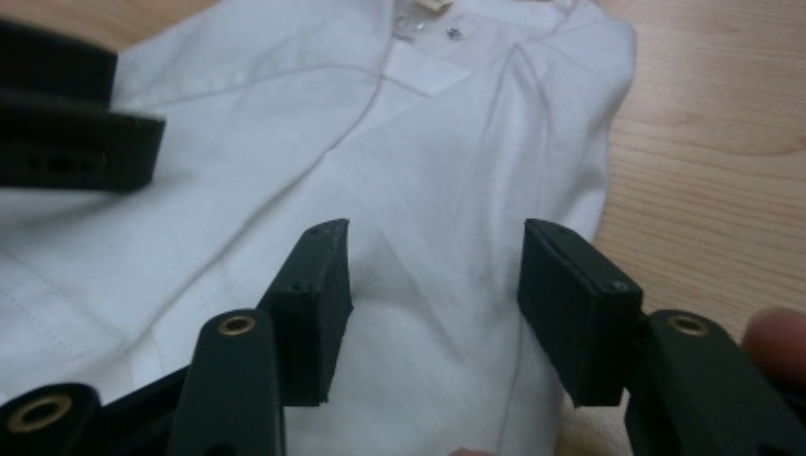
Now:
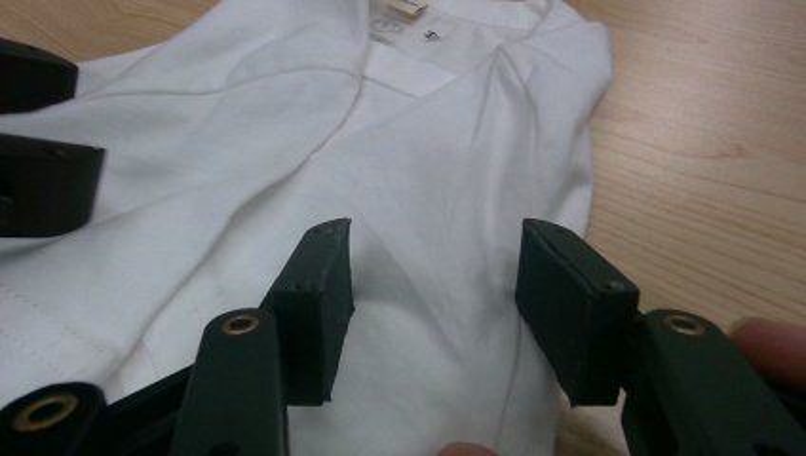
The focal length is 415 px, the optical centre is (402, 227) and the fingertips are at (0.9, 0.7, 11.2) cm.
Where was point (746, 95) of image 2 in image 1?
[793, 83]
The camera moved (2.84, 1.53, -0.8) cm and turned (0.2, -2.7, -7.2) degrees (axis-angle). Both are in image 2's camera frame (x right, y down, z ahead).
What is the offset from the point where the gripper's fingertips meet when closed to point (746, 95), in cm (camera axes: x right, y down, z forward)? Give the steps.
Match in image 1: (793, 83)
Lens distortion: small
Corrected for the turn = (793, 83) rotated by (-0.2, 2.7, 7.2) degrees = (847, 131)
Parallax in x = 847 - 746 = 101 px
Pixels from centre = 847 - 402 = 445 px
Depth = (focal length * move right - pixels from centre * move ahead) / parallax = (415 * 2.84 - 445 * (-0.8)) / 101 = (1178.6 - (-356)) / 101 = 1534.6 / 101 = 15.2 cm
Right of the camera = (x - centre x) * depth / focal length = (746 - 402) * 15.2 / 415 = 12.6 cm
Down from the camera = (y - centre y) * depth / focal length = (95 - 227) * 15.2 / 415 = -4.8 cm
From the fingertips = (right, down, depth) - fingertips = (12.6, -4.8, 15.2) - (0.9, 0.7, 11.2) = (11.7, -5.5, 4.0) cm
Would the fingertips close on that exact spot? no
